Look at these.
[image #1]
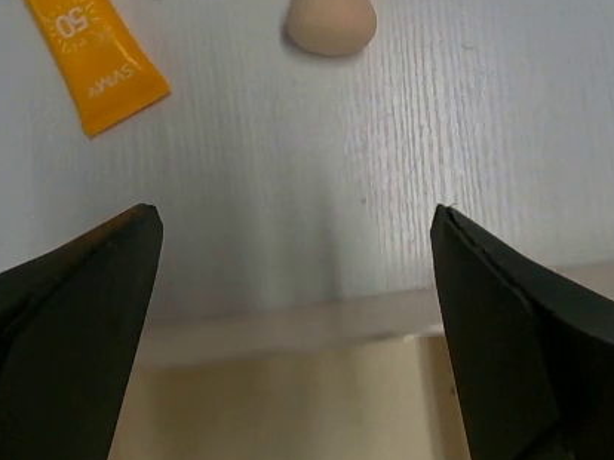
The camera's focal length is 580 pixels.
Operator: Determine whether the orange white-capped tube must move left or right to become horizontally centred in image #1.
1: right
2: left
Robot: 1
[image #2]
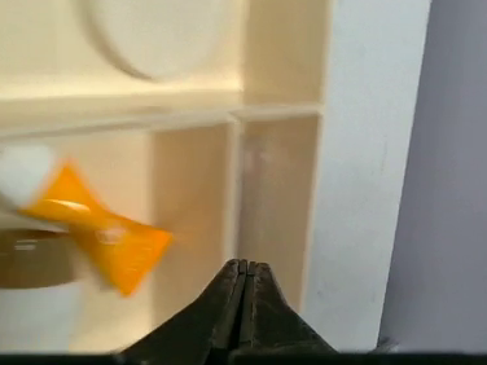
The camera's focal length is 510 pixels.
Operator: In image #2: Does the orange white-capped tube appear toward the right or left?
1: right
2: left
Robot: 2
